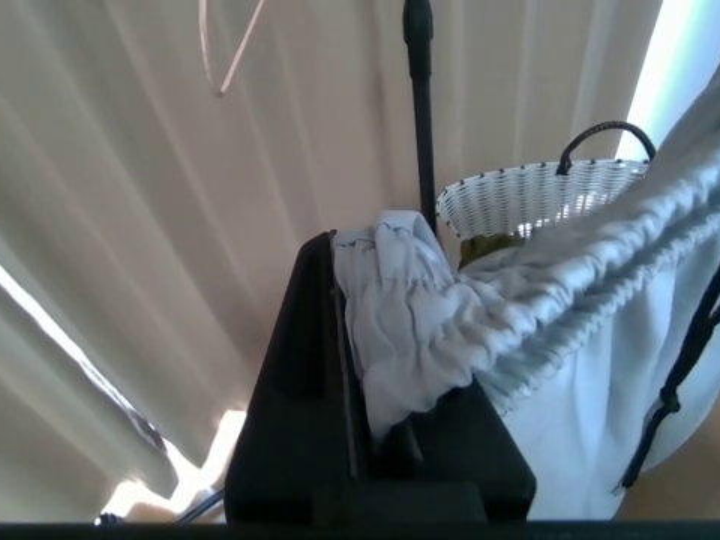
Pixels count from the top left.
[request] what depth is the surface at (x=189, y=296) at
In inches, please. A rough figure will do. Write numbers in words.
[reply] thirty-one inches
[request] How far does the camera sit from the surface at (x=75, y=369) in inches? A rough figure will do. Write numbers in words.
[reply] twenty-nine inches
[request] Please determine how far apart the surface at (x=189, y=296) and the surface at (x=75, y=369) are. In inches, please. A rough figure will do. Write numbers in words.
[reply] eight inches
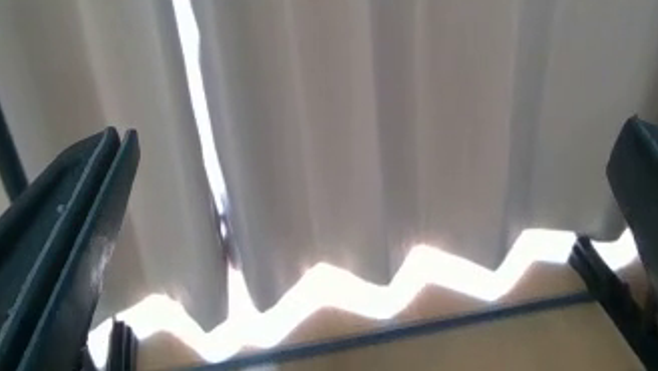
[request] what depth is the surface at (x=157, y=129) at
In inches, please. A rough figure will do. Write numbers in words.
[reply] thirty-one inches
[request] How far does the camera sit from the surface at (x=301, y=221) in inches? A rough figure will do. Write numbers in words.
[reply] thirty-eight inches
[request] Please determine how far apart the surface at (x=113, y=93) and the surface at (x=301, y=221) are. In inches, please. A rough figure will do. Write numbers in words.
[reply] thirteen inches
